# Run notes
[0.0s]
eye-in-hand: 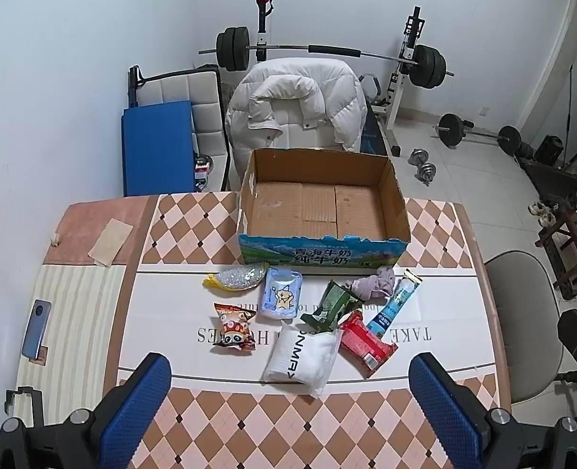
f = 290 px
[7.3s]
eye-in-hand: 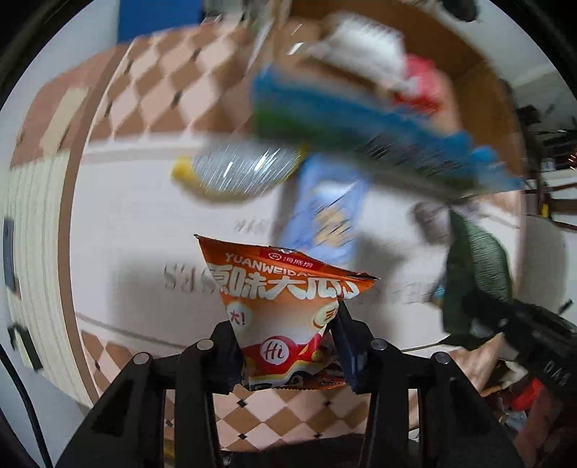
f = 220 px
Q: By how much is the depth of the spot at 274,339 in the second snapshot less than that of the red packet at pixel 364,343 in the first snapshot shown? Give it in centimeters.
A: 40.9
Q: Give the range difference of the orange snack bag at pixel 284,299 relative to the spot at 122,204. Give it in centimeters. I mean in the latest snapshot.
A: -12.0
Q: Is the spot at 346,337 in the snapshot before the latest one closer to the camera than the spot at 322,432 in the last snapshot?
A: no
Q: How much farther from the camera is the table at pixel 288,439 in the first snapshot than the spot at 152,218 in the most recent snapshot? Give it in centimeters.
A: 20.8
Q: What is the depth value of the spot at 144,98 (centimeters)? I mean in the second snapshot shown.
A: 19.5
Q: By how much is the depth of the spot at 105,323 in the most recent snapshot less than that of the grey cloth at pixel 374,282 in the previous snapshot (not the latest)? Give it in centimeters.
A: 35.4
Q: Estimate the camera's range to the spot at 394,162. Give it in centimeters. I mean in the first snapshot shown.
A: 189.4
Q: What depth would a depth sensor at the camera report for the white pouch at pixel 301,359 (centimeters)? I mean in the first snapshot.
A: 44.9
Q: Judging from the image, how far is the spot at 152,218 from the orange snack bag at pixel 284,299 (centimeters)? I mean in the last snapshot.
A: 19.6
